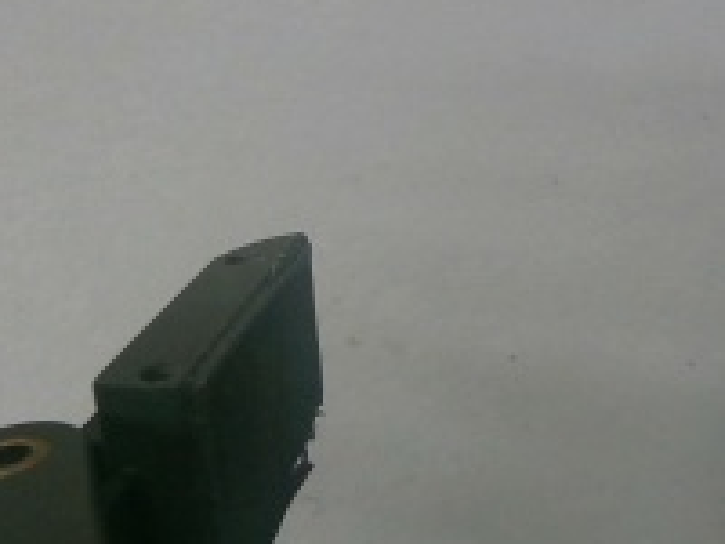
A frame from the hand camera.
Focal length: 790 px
From the camera, how far is point 563,212, in cm?
14.8

What's the z-distance of point 433,233 from the camera, in cm?
15.5

By how much does the camera's distance to point 34,99 exceed its distance to point 607,194, in cm?
5.7

